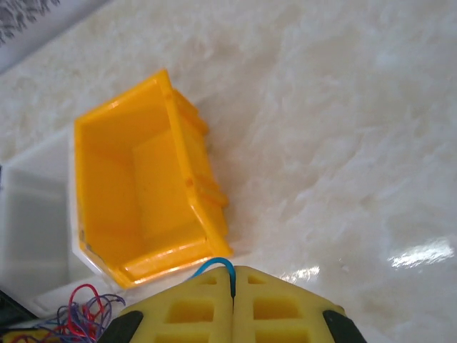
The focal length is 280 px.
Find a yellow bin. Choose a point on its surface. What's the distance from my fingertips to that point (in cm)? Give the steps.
Where the fingertips would meet: at (230, 280), depth ≈ 9.3 cm
Yellow bin: at (143, 186), depth ≈ 33.3 cm
Ahead = object depth − fingertip depth = 33.3 − 9.3 = 24.0 cm
Right of the fingertips ≈ -10.2 cm
Down from the fingertips ≈ -2.2 cm
Total distance = √(ahead² + right² + down²) = √(24.0² + (-10.2)² + (-2.2)²) = 26.2 cm
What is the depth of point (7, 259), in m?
0.292
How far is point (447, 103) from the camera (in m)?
0.232
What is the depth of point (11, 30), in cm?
50.4
